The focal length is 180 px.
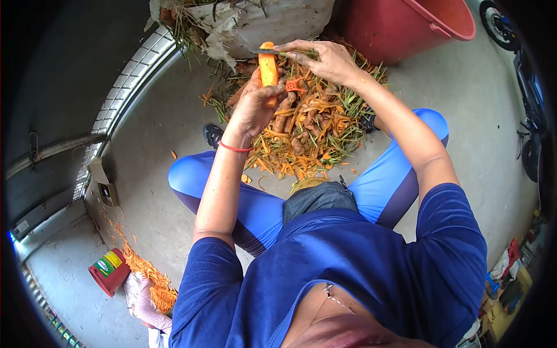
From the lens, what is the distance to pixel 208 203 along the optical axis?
0.307 metres

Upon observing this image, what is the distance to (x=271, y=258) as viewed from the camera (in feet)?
0.803

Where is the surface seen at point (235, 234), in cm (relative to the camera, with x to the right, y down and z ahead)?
(-11.3, 15.2, 42.7)

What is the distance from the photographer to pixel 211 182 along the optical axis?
1.016 ft

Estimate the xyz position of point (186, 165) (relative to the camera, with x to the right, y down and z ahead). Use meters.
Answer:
(-0.198, -0.020, 0.343)

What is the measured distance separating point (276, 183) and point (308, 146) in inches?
10.01

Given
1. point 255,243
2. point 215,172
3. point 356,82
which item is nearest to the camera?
point 356,82

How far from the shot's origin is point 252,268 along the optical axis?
23.2 centimetres

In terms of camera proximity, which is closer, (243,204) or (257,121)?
(257,121)

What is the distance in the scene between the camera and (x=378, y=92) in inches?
9.68

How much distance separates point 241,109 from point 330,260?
0.262 metres

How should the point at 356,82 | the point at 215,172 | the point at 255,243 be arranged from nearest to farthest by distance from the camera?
the point at 356,82 → the point at 215,172 → the point at 255,243

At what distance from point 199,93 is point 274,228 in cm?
76.5

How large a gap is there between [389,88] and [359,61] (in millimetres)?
201

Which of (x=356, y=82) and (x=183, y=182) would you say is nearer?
(x=356, y=82)

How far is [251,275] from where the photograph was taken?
0.703 ft

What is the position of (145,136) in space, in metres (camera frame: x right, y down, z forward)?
(-0.859, -0.249, 0.891)

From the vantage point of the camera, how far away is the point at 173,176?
34.4 centimetres

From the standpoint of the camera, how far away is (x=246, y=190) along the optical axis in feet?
1.448

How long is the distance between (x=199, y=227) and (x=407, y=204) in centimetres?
47.8

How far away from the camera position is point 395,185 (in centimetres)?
34.6

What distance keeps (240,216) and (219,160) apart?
159 millimetres

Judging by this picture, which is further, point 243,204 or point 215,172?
point 243,204
